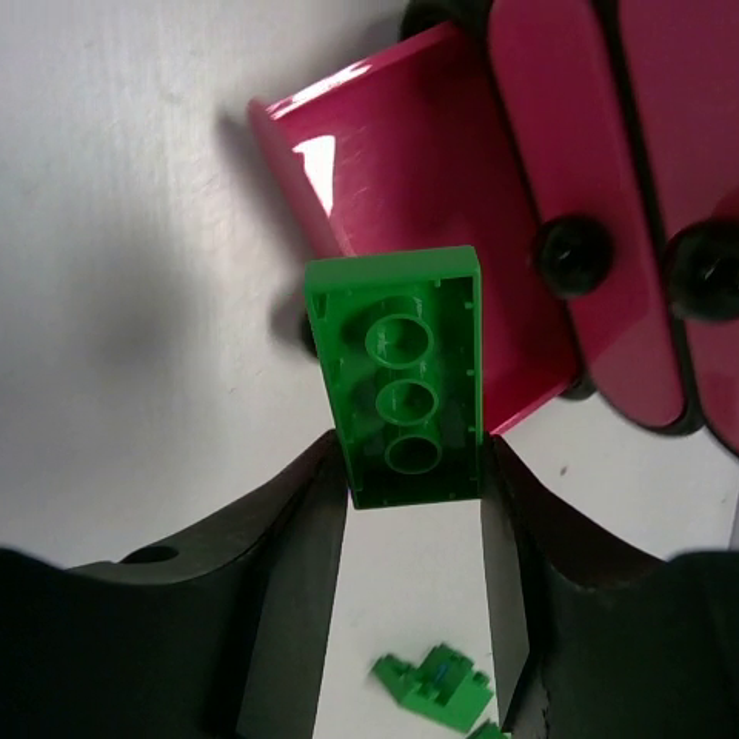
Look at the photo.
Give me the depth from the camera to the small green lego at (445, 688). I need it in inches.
13.3 in.
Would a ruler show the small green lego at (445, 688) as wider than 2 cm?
Yes.
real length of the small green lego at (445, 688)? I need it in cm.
6.6 cm.
